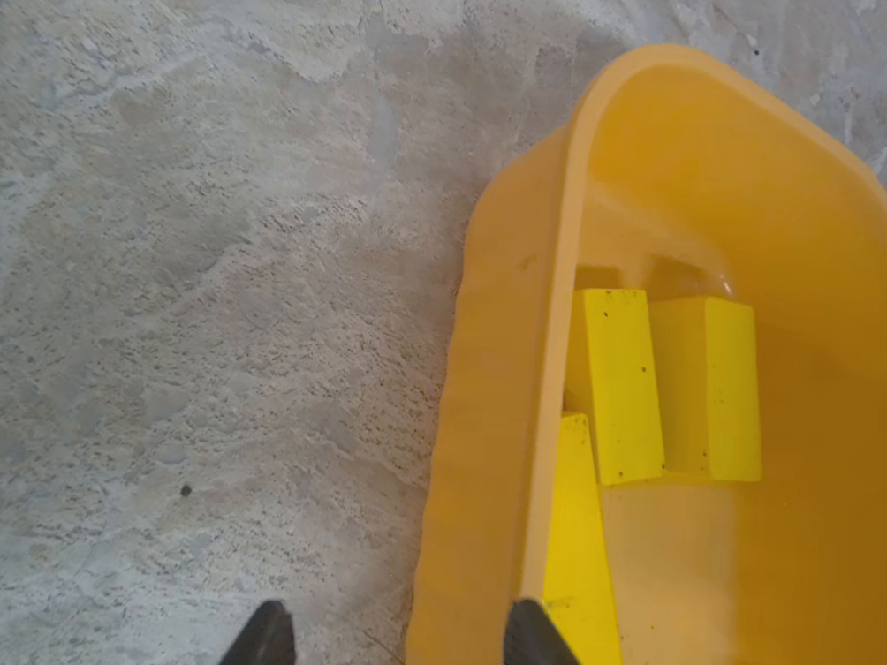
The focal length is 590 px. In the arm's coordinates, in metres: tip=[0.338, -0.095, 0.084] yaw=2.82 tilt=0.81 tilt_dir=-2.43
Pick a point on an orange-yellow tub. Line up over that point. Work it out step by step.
Orange-yellow tub: pixel (687, 190)
Where the gripper would land: (277, 540)
Gap right in the picture ~ 0.156 m
Gap up in the picture ~ 0.111 m
Picture right, in the arm's axes = (cos(yaw), sin(yaw)) = (cos(2.82), sin(2.82)) = (-0.949, 0.316)
Picture up, in the arm's axes = (-sin(yaw), cos(yaw)) = (-0.316, -0.949)
Move = gap right * picture right + gap up * picture up = 0.156 * (-0.949, 0.316) + 0.111 * (-0.316, -0.949) = (-0.183, -0.056) m
New position = tip + move = (0.338, -0.095) + (-0.183, -0.056) = (0.155, -0.151) m
Distance to move = sqrt((-0.183)**2 + (-0.056)**2) = 0.191 m
Lined up before moving (within 0.02 m)? 0.191 >= 0.02, so no
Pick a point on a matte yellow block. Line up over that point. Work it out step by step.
Matte yellow block: pixel (576, 562)
Where the gripper would land: (277, 540)
Gap right in the picture ~ 0.088 m
Gap up in the picture ~ -0.011 m
Picture right, in the arm's axes = (cos(yaw), sin(yaw)) = (cos(2.82), sin(2.82)) = (-0.949, 0.316)
Picture up, in the arm's axes = (-sin(yaw), cos(yaw)) = (-0.316, -0.949)
Move = gap right * picture right + gap up * picture up = 0.088 * (-0.949, 0.316) + (-0.011) * (-0.316, -0.949) = (-0.080, 0.038) m
New position = tip + move = (0.338, -0.095) + (-0.080, 0.038) = (0.258, -0.057) m
Distance to move = sqrt((-0.080)**2 + 0.038**2) = 0.089 m
Lined up before moving (within 0.02 m)? 0.089 >= 0.02, so no
